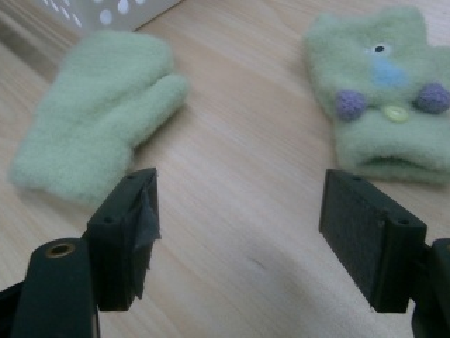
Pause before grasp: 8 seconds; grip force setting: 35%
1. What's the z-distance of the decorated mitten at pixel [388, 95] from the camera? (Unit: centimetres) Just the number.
15.6
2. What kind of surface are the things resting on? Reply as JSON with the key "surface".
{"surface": "light wood-grain"}
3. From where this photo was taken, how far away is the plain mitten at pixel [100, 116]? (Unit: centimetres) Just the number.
15.9
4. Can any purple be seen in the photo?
Yes, there are purple bobbles in the photo.
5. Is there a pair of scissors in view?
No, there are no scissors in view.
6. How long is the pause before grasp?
The pause before grasp is 8 seconds.
